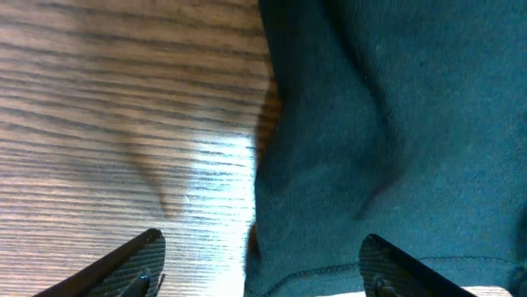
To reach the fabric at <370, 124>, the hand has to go right.
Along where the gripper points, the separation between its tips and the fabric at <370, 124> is 7mm.
